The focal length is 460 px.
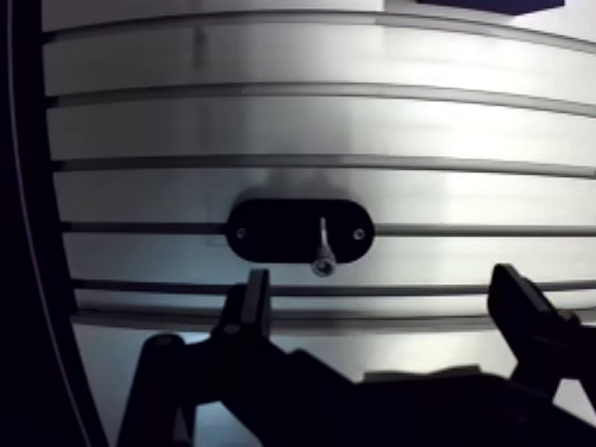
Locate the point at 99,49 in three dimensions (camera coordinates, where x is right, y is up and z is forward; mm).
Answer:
(-142, 125, 288)

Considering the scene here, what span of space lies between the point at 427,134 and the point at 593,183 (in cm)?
15.1

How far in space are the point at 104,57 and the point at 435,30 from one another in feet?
0.763

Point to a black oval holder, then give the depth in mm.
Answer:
(263, 230), 316 mm

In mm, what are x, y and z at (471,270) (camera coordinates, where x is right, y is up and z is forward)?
(136, -37, 338)

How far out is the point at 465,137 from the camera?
0.305 m

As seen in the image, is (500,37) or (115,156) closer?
(500,37)

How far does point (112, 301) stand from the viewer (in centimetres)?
35.3

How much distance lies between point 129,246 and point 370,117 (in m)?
0.204

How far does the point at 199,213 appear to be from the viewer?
1.070 feet

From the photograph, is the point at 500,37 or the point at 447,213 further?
the point at 447,213

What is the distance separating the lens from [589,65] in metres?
0.282

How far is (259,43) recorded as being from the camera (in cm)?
28.7

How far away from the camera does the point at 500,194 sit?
31.8 cm

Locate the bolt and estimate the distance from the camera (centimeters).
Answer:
(324, 246), 28.9 centimeters

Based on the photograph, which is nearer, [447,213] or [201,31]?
[201,31]

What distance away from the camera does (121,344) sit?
1.146 ft

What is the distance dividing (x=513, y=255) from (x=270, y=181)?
0.198 meters

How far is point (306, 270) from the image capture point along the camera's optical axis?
339 mm

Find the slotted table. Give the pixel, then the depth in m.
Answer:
(456, 143), 0.306 m
